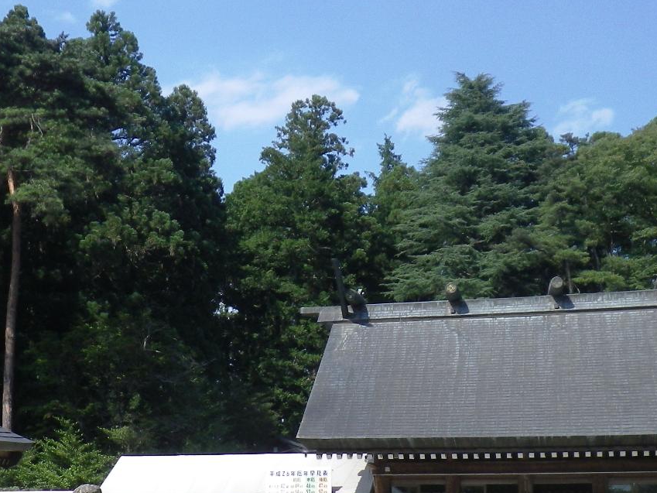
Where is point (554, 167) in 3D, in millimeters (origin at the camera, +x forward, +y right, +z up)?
(49734, 9343, 3265)

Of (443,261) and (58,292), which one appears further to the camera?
(443,261)

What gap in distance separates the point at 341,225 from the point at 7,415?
2118 centimetres

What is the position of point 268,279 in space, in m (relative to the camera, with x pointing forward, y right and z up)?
(45.36, -2.43, -1.30)

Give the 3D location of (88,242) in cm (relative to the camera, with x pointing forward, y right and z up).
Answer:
(3615, -776, 14)

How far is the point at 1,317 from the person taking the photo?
3823cm

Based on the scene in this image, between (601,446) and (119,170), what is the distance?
1629 cm

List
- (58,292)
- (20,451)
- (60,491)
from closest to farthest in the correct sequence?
(20,451) → (60,491) → (58,292)

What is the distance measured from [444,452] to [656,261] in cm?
2271

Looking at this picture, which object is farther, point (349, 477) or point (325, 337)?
point (325, 337)

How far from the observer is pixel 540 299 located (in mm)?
30049

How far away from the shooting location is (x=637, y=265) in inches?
1767

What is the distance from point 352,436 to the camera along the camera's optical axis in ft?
82.7

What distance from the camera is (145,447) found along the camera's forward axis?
1340 inches

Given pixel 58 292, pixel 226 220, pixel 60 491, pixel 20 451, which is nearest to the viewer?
pixel 20 451

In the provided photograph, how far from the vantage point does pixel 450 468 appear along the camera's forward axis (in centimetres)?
2585

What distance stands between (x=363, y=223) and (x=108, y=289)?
48.0 ft

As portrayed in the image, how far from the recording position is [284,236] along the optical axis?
1870 inches

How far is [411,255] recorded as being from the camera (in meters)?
48.3

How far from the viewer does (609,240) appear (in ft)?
160

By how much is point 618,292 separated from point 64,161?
15155mm

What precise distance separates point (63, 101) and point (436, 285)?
1793 centimetres

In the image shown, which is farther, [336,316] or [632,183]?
[632,183]
